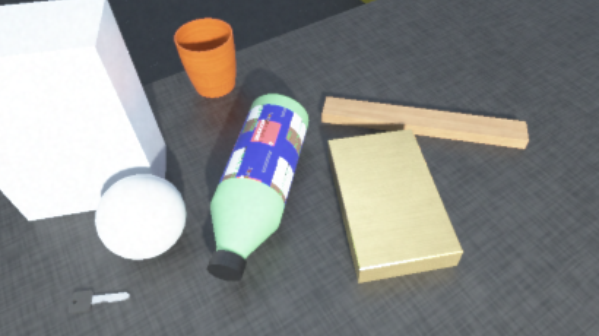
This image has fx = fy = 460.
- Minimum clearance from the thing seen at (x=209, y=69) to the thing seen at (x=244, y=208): 7.1 cm
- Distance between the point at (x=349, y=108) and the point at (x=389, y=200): 14.2 cm
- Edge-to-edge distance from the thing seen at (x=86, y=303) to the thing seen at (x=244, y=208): 7.7 cm
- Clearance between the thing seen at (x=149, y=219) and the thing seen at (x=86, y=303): 2.9 cm
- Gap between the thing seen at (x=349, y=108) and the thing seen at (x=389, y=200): 1.8 cm
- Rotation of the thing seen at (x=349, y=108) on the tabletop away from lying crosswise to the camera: 13°
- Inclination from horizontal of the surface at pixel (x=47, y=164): 90°
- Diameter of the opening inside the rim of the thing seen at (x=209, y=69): 6.3 cm
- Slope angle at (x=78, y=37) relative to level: 0°
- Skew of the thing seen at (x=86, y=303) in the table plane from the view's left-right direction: 5°
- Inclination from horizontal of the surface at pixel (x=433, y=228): 0°
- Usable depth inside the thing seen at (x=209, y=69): 6.7 cm
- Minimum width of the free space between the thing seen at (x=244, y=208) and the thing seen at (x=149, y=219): 2.2 cm
